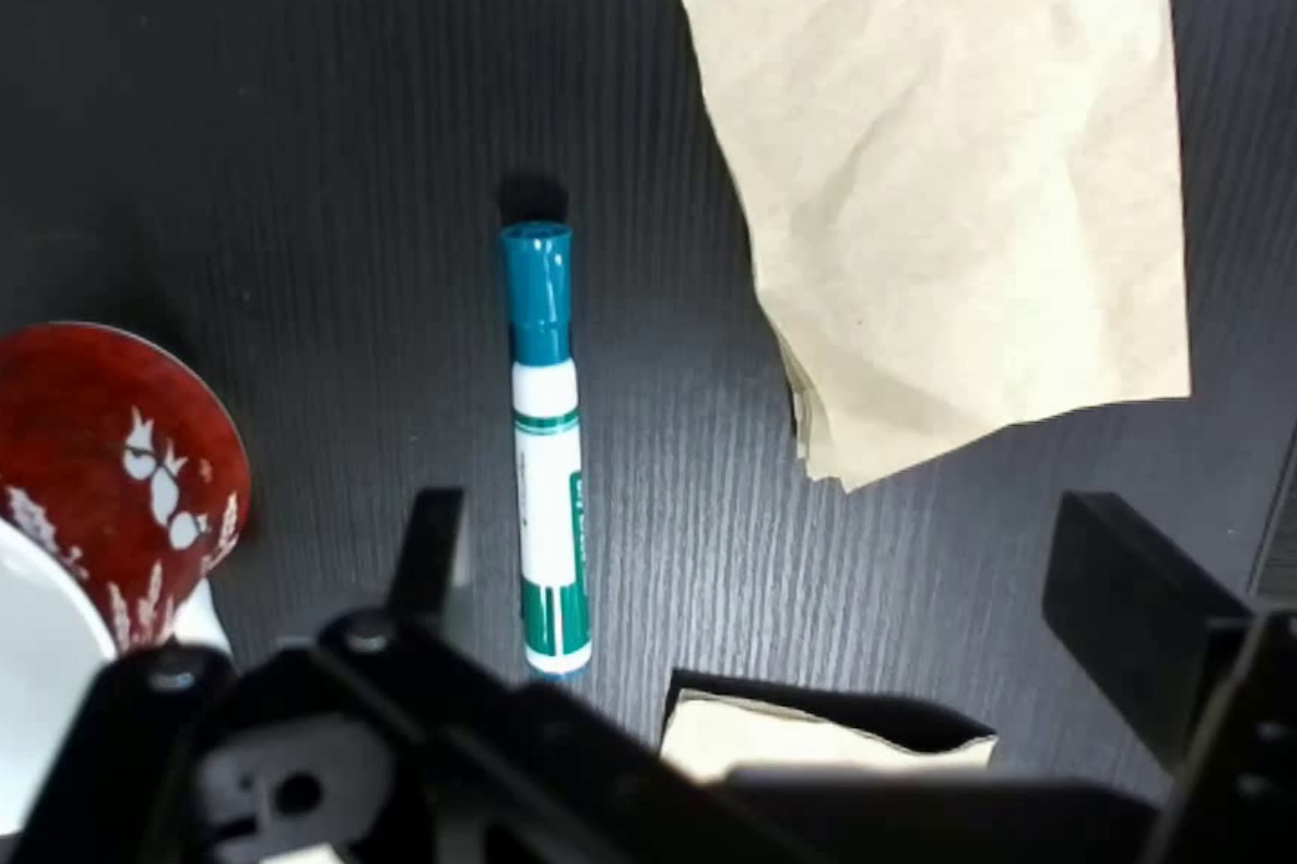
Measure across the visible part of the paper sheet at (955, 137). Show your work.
Physical size ≈ 10.7 cm
Edges: (736, 186), (1174, 89)
Apparent size = sqrt((1174 - 736)^2 + (186 - 89)^2) = 449 px
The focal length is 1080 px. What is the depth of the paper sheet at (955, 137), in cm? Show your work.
Depth = focal length * physical size / apparent size = 1080 * 10.7 / 449 = 25.7 cm
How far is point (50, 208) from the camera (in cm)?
28.7
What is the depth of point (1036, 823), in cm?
9.0
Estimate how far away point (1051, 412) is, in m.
0.298
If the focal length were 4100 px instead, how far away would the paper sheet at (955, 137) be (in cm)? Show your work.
Depth = focal length * physical size / apparent size = 4100 * 10.7 / 449 = 97.7 cm
